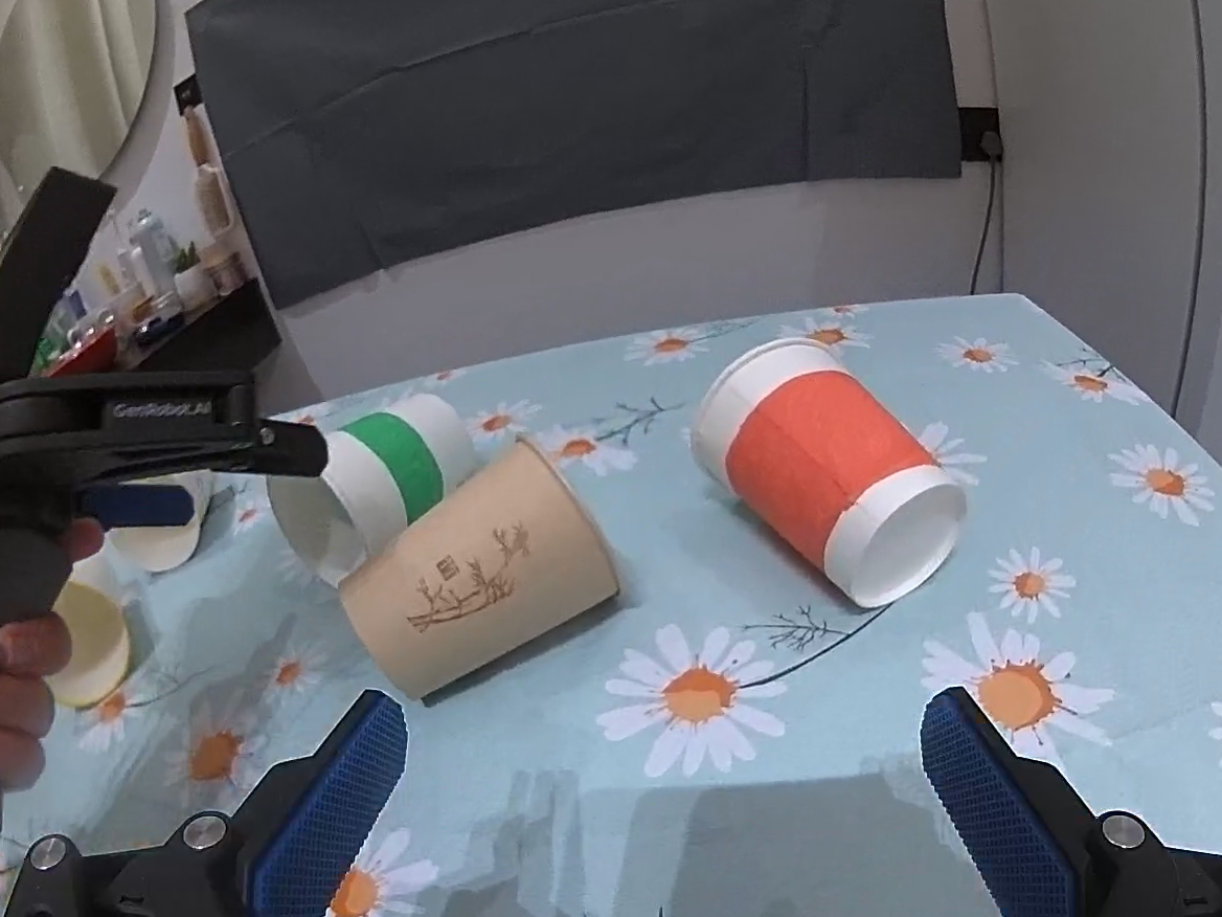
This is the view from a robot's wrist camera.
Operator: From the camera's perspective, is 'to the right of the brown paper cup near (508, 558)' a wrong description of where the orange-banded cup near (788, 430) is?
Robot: no
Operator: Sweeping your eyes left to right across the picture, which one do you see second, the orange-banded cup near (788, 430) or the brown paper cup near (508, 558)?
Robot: the orange-banded cup
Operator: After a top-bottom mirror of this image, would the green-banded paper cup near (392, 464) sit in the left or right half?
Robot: left
